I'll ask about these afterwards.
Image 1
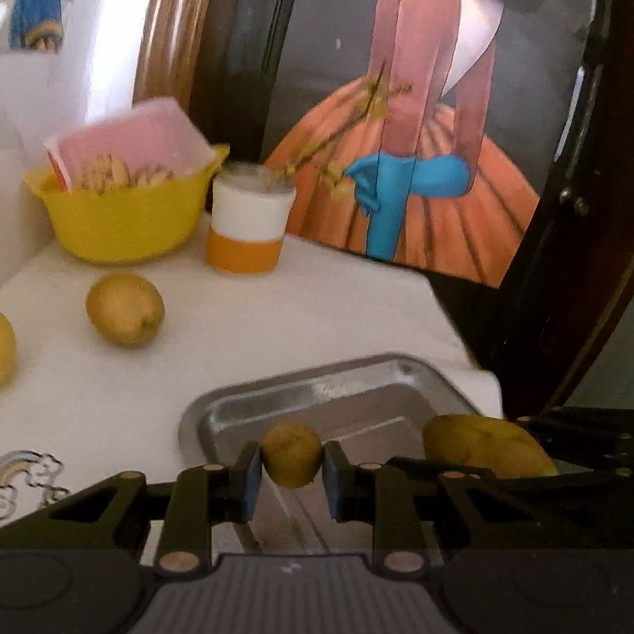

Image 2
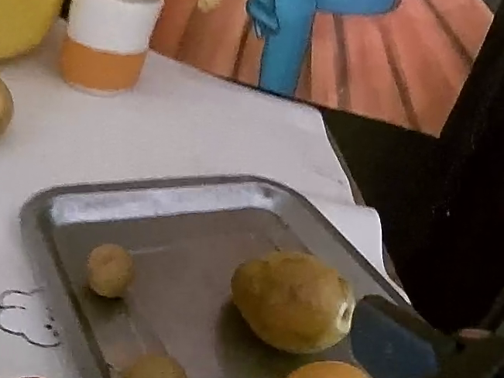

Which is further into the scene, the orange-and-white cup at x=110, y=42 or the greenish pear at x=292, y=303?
the orange-and-white cup
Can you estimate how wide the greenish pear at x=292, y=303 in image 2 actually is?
0.053 m
